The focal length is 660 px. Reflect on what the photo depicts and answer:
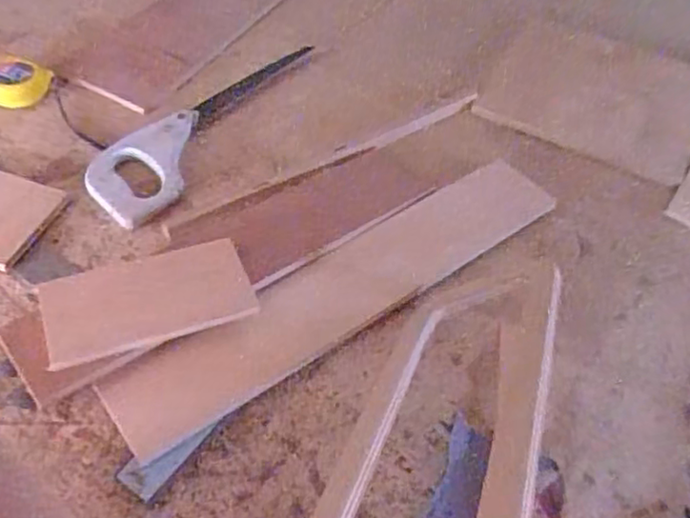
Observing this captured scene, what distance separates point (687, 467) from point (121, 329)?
19.14 inches

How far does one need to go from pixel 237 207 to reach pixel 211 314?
140 mm

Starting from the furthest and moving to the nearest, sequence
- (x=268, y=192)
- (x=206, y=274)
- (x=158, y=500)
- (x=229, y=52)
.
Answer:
(x=229, y=52), (x=268, y=192), (x=206, y=274), (x=158, y=500)

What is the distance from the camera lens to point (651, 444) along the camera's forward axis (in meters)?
0.559

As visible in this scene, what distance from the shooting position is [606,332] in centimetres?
61.5

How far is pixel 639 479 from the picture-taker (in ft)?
1.773

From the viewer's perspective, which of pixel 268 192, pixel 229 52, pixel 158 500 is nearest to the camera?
pixel 158 500

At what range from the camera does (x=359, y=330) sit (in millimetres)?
596

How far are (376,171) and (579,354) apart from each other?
0.878 ft

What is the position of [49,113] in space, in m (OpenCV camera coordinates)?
(-0.330, -0.162, 0.734)

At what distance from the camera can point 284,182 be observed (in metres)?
0.684

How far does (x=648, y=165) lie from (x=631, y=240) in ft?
0.334

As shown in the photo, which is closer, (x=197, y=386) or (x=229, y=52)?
(x=197, y=386)

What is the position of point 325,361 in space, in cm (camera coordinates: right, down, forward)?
(-1.7, 9.0, 57.9)

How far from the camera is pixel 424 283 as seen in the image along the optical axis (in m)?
0.624

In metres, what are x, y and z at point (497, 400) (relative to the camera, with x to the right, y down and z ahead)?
(0.133, 0.124, 0.577)

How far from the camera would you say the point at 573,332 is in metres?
0.603

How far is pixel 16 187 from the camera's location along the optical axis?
66.8 centimetres

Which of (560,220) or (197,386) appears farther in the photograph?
(560,220)

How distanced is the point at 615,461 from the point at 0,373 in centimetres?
52.9

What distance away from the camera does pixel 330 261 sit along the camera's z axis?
2.066ft

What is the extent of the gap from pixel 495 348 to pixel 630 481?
153mm

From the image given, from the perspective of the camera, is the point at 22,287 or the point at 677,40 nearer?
the point at 22,287
